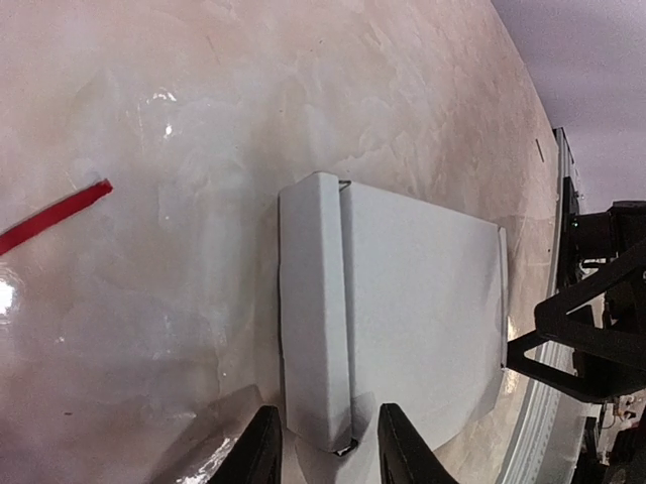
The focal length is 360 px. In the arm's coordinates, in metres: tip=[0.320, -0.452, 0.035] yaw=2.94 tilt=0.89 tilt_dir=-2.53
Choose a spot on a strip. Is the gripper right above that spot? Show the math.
Strip: at (79, 201)
Where the gripper would land: (328, 419)
Offset right in the image: about -0.065 m
Offset up in the image: about 0.060 m
Image right, in the arm's axes = (cos(yaw), sin(yaw)) = (cos(2.94), sin(2.94)) = (-0.980, 0.200)
Image up, in the arm's axes = (-sin(yaw), cos(yaw)) = (-0.200, -0.980)
Move = offset right * image right + offset up * image up = -0.065 * (-0.980, 0.200) + 0.060 * (-0.200, -0.980) = (0.052, -0.072) m
Goal = tip + move = (0.320, -0.452) + (0.052, -0.072) = (0.372, -0.524) m
Distance to move = sqrt(0.052^2 + (-0.072)^2) = 0.089 m
Lined up (within 0.02 m)? 0.089 >= 0.02, so no
